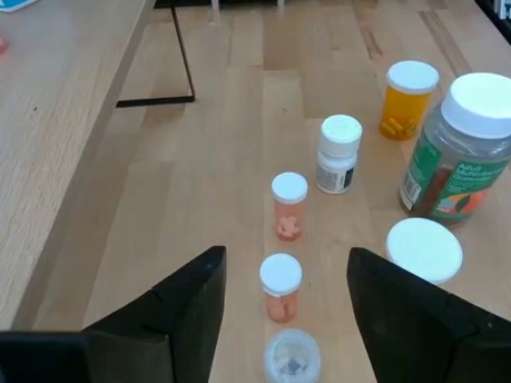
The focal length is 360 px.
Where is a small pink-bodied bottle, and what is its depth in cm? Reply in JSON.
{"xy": [288, 183], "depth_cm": 27.7}
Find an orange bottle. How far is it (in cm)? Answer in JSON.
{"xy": [412, 76], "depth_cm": 34.5}
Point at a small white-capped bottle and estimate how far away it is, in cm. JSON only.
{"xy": [340, 129], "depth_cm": 30.1}
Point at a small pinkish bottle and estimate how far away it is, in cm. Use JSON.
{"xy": [281, 268], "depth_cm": 23.3}
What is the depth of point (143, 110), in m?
0.46
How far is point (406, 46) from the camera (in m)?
0.52
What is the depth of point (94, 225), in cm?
34.4
